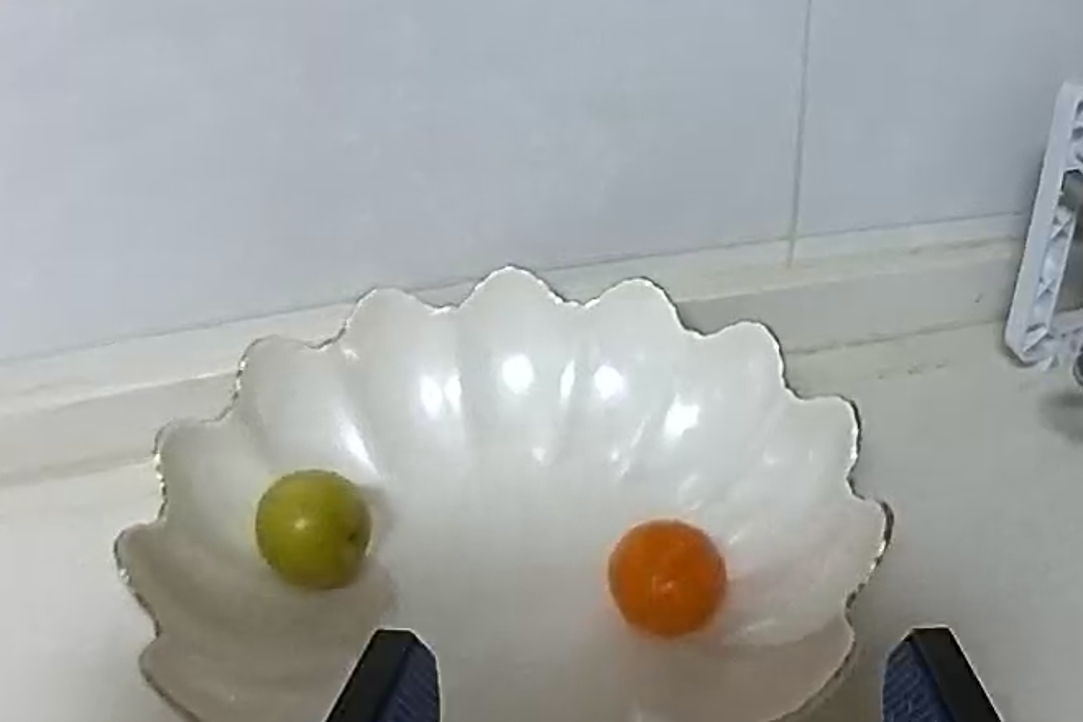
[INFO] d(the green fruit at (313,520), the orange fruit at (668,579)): 14.0 cm
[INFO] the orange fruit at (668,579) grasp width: 4.4 cm
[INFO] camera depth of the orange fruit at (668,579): 37.0 cm
